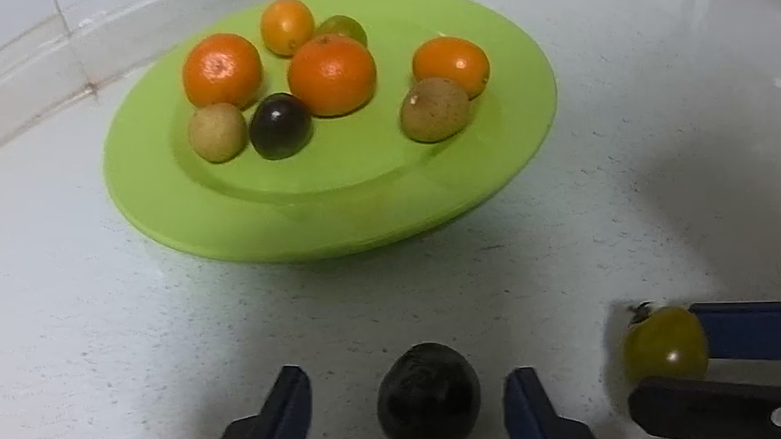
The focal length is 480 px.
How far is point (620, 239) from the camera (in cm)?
16.8
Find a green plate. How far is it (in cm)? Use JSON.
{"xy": [475, 188], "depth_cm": 16.2}
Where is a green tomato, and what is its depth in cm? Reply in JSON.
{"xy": [665, 345], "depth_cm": 11.6}
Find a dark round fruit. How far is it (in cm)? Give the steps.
Pixel: (429, 397)
Edge pixels: (377, 398), (481, 398)
Apparent span = 481 - 377 = 104 px
True span ≈ 2.7 cm
Distance from the camera = focal length * true span / apparent span = 480 * 2.7 / 104 = 12.5 cm
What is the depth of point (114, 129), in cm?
19.9
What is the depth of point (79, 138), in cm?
23.4
